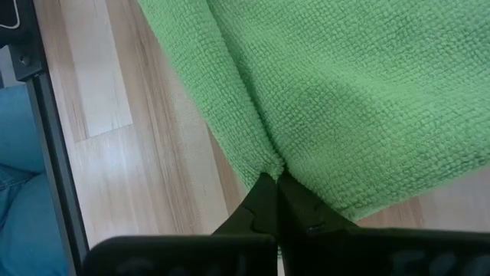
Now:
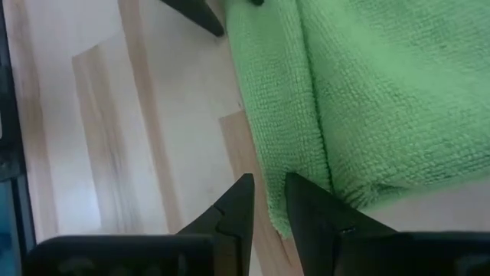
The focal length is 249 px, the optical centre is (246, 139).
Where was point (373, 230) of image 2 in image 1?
on the gripper
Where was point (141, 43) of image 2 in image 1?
out of view
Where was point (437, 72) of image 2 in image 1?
out of view
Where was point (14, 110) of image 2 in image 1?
out of view
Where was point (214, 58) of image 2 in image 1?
out of view
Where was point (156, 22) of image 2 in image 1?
out of view
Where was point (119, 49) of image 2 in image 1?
out of view
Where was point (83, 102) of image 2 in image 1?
out of view
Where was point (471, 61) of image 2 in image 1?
out of view
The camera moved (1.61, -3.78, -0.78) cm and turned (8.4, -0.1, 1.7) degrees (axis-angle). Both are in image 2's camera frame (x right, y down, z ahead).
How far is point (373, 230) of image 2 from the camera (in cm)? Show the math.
In image 1: it moves with the camera, so can't triangulate
Depth ≈ 5.9 cm
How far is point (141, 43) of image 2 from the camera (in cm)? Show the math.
In image 1: out of view, so can't triangulate
Depth ≈ 14.3 cm
